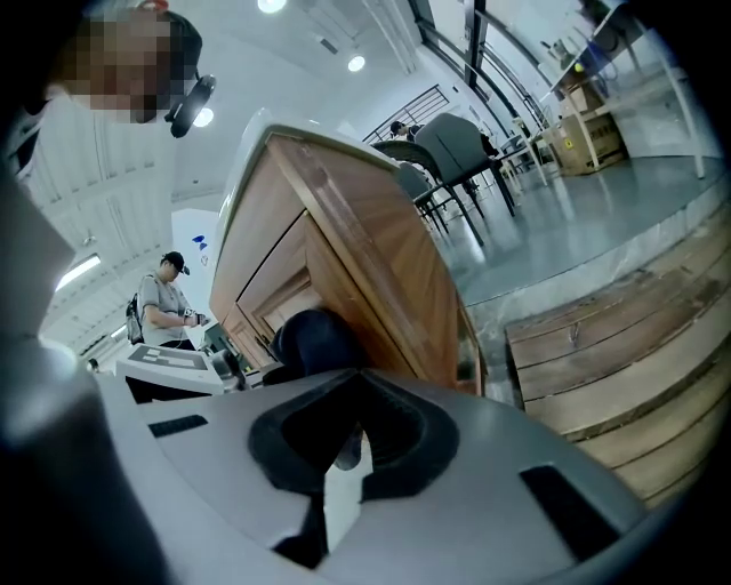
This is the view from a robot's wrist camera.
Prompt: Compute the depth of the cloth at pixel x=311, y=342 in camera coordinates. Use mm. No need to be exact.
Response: Roughly 155 millimetres from the viewpoint.

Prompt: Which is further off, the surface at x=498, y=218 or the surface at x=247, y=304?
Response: The surface at x=498, y=218 is the more distant one.

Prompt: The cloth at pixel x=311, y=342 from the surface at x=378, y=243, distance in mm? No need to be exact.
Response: I get 114 millimetres.

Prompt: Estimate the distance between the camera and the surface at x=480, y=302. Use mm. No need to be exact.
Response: Close to 459 millimetres.

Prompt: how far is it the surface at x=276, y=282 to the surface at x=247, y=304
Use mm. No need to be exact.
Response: 128 millimetres

